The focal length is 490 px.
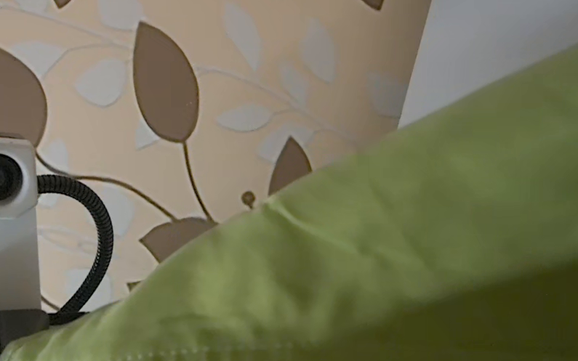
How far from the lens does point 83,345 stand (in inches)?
4.50

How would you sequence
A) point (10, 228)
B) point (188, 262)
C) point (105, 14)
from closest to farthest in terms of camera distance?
point (188, 262), point (10, 228), point (105, 14)

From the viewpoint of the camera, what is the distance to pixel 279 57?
650 millimetres

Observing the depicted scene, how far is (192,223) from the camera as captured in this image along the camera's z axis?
0.617 meters

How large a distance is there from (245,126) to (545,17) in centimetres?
32.4

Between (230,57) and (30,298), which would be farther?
(230,57)

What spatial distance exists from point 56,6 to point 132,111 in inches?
6.32

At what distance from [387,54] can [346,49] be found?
0.054 meters

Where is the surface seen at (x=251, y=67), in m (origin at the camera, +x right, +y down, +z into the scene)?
(-0.053, -0.137, 0.640)

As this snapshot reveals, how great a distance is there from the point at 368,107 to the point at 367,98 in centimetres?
1.2

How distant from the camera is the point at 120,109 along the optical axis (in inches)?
23.37

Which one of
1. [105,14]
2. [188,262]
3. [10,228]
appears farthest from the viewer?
[105,14]

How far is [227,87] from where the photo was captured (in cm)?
63.1

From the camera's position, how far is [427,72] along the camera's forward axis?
1.905 ft

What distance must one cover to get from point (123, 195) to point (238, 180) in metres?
0.149

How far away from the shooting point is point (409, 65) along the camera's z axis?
69.4cm

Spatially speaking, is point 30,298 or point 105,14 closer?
point 30,298

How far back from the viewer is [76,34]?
1.904ft

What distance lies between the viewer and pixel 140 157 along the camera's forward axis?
600mm

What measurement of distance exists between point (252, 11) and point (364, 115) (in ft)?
0.628

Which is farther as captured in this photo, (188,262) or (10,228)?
(10,228)

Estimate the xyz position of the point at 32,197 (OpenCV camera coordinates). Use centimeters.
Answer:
(-11.2, 0.7, 19.5)

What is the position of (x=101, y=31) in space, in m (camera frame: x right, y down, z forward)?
(-0.239, -0.180, 0.589)
